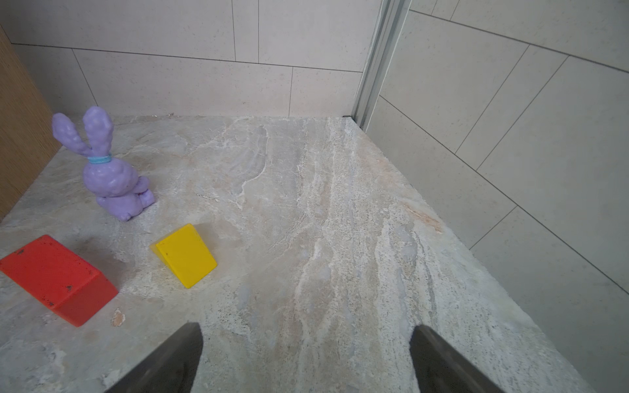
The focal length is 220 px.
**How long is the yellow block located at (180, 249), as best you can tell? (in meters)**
0.042

